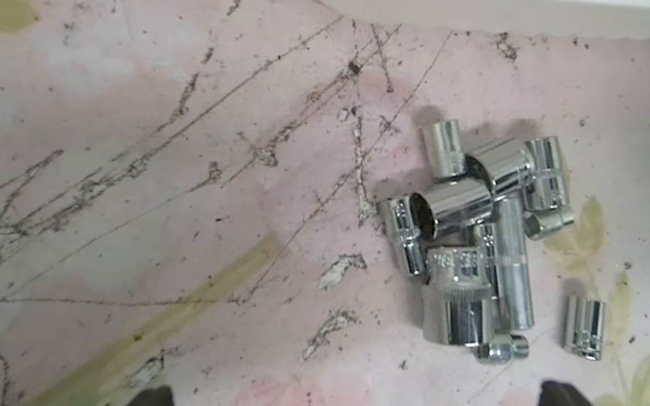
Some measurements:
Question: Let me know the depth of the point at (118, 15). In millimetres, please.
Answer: 153 millimetres

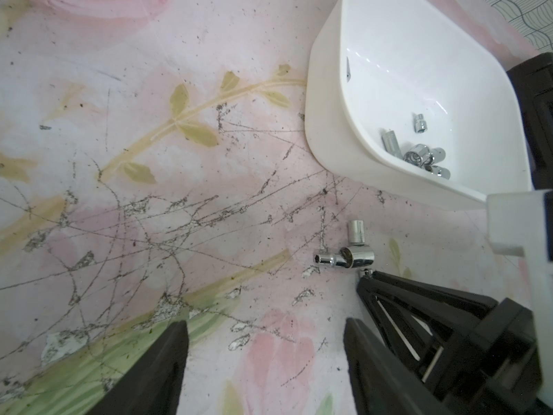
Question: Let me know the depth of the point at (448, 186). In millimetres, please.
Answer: 179 millimetres

